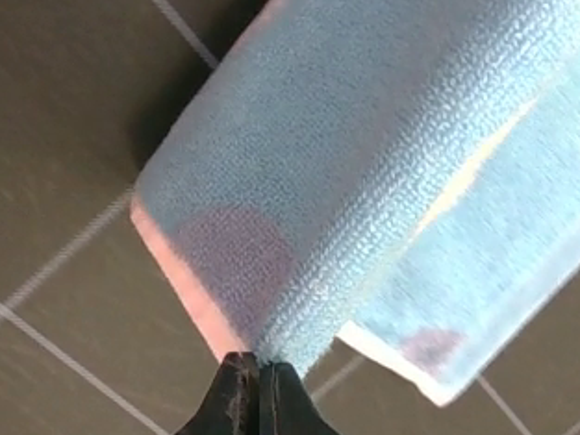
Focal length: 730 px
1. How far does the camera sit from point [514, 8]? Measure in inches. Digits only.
5.3
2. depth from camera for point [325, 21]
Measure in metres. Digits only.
0.168
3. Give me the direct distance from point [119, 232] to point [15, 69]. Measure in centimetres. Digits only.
5.8
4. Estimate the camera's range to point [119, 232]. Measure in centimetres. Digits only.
23.6
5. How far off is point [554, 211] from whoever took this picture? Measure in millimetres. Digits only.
265
